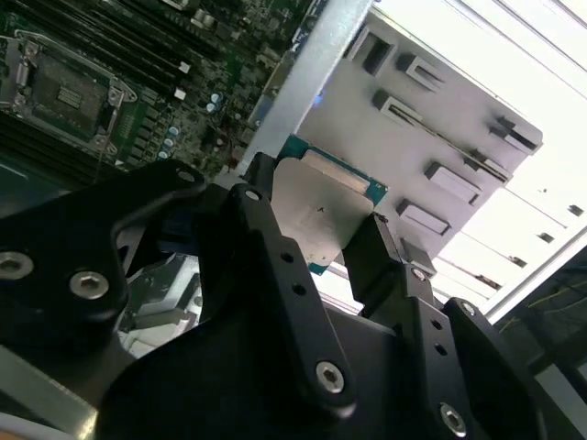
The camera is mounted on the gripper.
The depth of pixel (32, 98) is 315mm.
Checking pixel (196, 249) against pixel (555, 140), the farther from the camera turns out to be pixel (555, 140).
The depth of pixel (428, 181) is 363mm.
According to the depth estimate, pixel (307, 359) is 61mm from the camera.
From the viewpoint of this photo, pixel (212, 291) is 98mm away.
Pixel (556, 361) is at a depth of 1343mm.
